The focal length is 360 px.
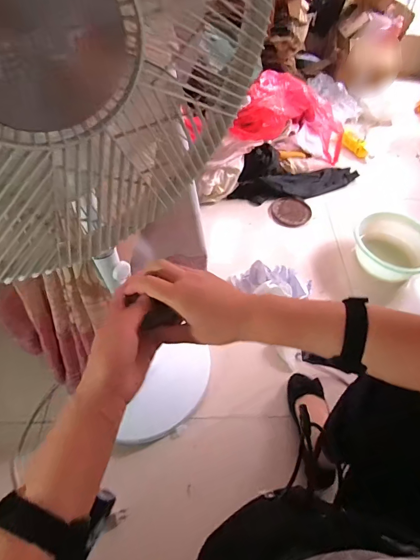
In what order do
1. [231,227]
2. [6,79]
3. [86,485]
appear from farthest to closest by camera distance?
1. [231,227]
2. [86,485]
3. [6,79]

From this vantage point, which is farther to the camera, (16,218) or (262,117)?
(262,117)

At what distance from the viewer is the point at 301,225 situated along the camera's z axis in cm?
125.8

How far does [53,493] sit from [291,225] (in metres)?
1.083

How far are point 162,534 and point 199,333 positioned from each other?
0.562 meters

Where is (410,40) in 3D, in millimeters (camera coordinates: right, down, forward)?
(935, -1119, 1506)

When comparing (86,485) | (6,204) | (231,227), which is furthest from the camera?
(231,227)

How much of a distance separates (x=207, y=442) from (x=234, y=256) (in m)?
0.597

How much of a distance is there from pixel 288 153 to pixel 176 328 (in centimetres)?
104.4

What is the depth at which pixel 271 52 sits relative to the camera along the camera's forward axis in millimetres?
1518

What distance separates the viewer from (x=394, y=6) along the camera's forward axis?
145.6cm

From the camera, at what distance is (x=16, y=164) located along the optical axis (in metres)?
0.235

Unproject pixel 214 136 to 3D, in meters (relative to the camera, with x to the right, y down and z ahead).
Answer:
(0.005, -0.138, 0.333)

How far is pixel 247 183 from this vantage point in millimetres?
1272

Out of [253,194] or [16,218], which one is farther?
[253,194]

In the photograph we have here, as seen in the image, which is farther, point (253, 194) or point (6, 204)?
point (253, 194)

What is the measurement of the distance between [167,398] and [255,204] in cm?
73.4

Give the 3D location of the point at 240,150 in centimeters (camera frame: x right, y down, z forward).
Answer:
(10.9, -46.0, 122.7)

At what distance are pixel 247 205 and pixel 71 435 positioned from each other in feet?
3.440

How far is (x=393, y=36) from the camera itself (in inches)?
59.79

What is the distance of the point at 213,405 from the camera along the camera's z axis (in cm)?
88.0

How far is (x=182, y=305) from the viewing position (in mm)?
398

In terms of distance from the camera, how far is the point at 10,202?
253 mm
